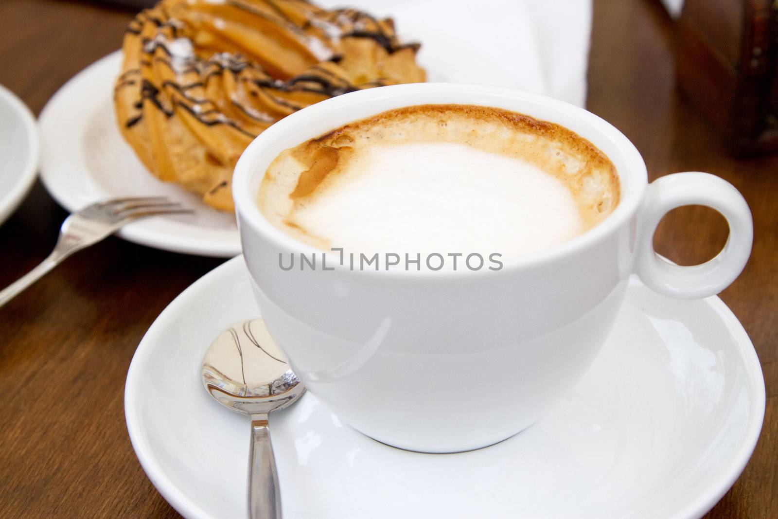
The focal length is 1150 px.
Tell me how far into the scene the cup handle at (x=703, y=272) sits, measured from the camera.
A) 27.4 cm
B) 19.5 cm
A) 27.4 cm
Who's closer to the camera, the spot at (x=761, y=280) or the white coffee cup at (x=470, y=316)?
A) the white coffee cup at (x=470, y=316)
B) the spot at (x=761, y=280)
A) the white coffee cup at (x=470, y=316)
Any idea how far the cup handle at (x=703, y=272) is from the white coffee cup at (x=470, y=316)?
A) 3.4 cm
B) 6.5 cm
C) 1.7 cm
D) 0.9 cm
B) 6.5 cm
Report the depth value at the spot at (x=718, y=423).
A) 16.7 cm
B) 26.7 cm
B) 26.7 cm
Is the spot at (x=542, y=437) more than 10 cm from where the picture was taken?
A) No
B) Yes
B) Yes
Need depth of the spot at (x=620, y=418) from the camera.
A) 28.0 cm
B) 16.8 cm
A) 28.0 cm
